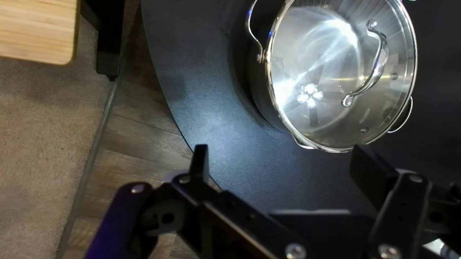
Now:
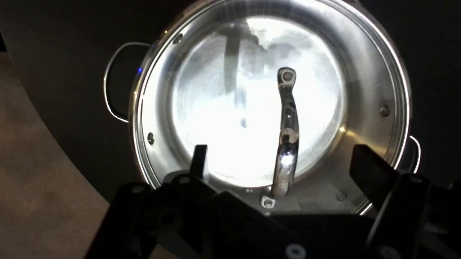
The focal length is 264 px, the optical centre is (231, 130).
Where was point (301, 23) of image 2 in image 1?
[345, 21]
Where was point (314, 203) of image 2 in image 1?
[345, 137]
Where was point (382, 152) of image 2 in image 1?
[395, 99]
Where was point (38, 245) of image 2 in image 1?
out of view
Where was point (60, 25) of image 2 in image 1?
out of view
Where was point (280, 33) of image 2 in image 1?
[331, 24]
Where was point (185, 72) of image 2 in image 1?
hidden
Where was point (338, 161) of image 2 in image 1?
[354, 117]
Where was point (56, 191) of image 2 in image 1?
out of view
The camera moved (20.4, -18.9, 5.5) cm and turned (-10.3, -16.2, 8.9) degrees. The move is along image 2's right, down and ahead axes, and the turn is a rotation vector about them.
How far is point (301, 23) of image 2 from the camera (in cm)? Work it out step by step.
Same point in image 1: (345, 21)
Lens distortion: small
With the camera's turn undone = (345, 21) rotated by (10.3, 16.2, -8.9) degrees = (440, -98)
Shift in x = 440 − 301 = 139 px
Pixels from centre = 440 − 231 = 209 px
Depth = (focal length × move right − pixels from centre × move ahead) / shift = (264 × 20.4 − 209 × 5.5) / 139 = (5385.6 − 1149.5) / 139 = 4236.1 / 139 = 30.5 cm
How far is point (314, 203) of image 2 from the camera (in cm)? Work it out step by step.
Same point in image 1: (345, 137)
Lens distortion: small
With the camera's turn undone = (345, 137) rotated by (10.3, 16.2, -8.9) degrees = (448, 57)
Shift in y = 57 − 203 = -146 px
Pixels from centre = 57 − 130 = -73 px
Depth = (focal length × move down − pixels from centre × move ahead) / shift = (264 × (-18.9) − (-73) × 5.5) / (-146) = (-4989.6 − (-401.5)) / (-146) = -4588.1 / (-146) = 31.4 cm
